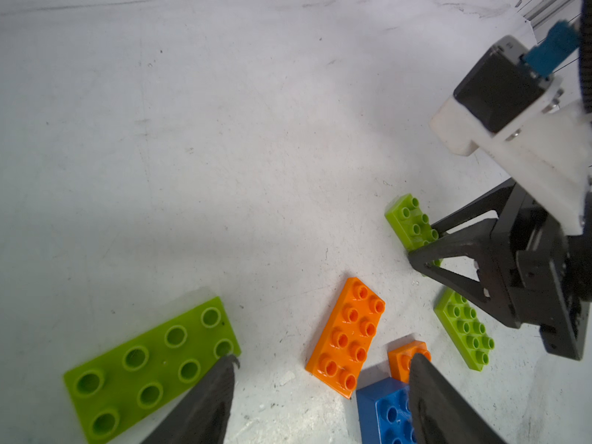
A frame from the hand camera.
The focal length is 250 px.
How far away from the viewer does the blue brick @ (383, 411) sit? It's 5.7 in away.
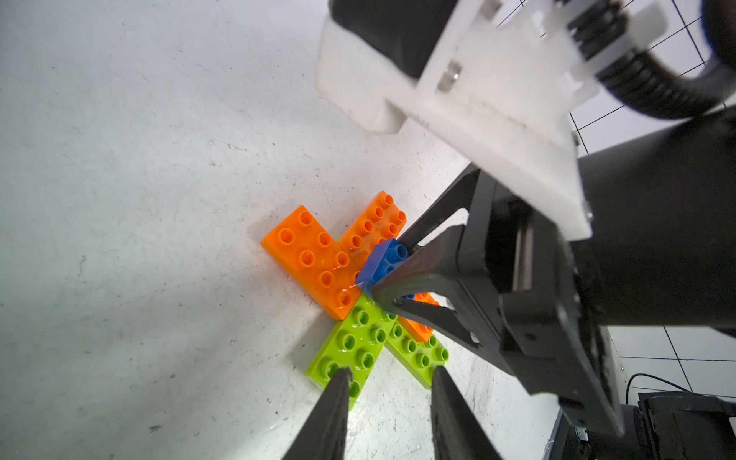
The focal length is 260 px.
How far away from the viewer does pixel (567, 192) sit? It's 2.6 in away.
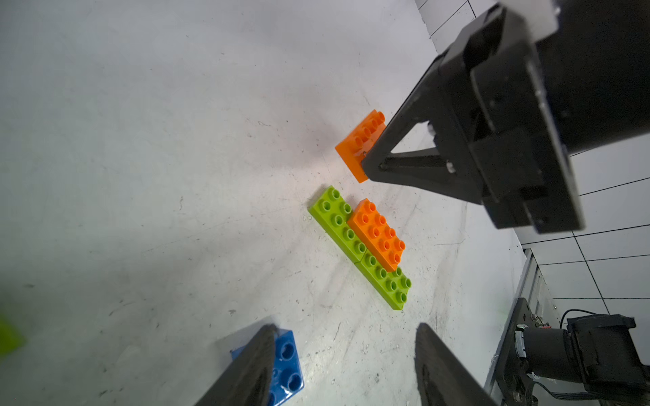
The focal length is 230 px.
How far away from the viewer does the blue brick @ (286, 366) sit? It's 5.2 in away.
